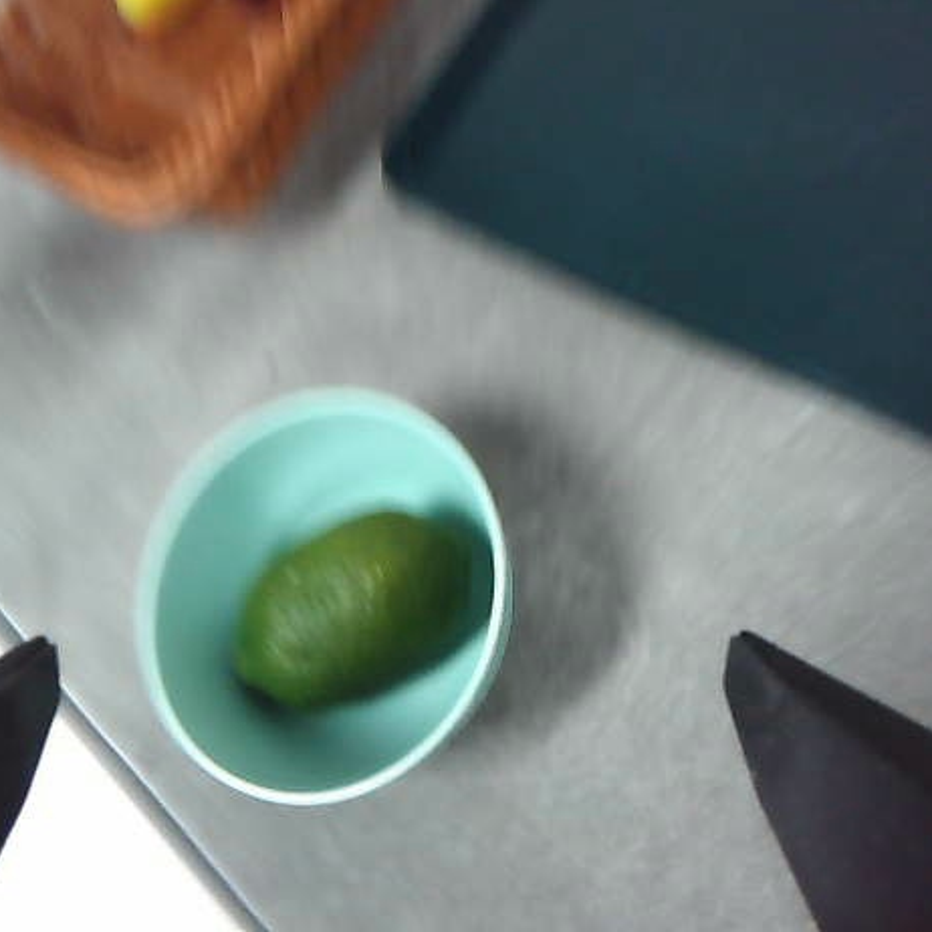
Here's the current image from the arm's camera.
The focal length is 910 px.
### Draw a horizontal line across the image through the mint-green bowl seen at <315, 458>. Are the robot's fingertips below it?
yes

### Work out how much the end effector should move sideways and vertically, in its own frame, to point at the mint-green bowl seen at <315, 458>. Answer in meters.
left 0.03 / down 0.04

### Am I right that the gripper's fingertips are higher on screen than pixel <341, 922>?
yes

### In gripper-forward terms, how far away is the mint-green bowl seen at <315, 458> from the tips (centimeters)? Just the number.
18

